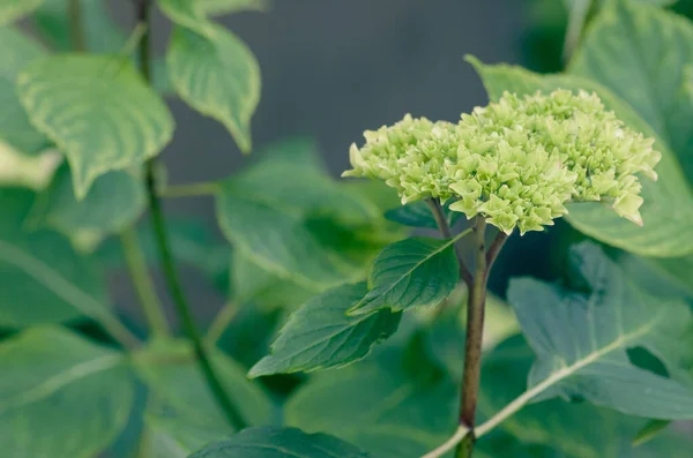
Set the gripper width for the veined leaf near x=95, y=113: how wide is it? No need to be exact.
64 mm.
What is the depth value of the large green leaf near x=300, y=219? No need to be exact.
543 mm.
Estimate the camera's range to the veined leaf near x=95, y=113. No need to be exact.
474 mm.
Tell me how far it is between the large green leaf near x=300, y=219 and the thin green stem near x=143, y=284. No need to be exact.
148 mm.
